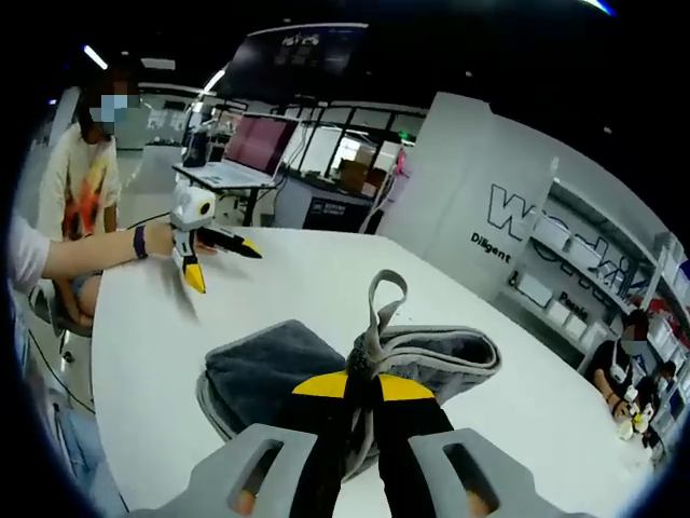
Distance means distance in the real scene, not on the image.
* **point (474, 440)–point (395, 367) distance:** 6.4 centimeters.
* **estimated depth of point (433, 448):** 5.3 centimeters.
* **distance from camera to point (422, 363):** 11.8 centimeters.
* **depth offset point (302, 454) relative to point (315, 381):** -4.7 centimeters.
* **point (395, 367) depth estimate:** 11.3 centimeters.
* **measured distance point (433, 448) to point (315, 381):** 6.2 centimeters.
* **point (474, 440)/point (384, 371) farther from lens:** Point (384, 371).
